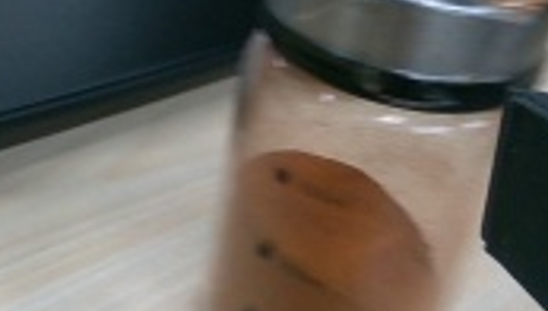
The spot at pixel (178,134) or the spot at pixel (296,84), farther from camera? Reply in plain English.
Probably the spot at pixel (178,134).
The spot at pixel (64,80) further away than the spot at pixel (419,153)? Answer yes or no.
yes
Along the optical axis, what's the offset from the spot at pixel (36,157) to the spot at pixel (175,93)? Measure in m. Reply in plain English.
It's 0.049 meters deeper.
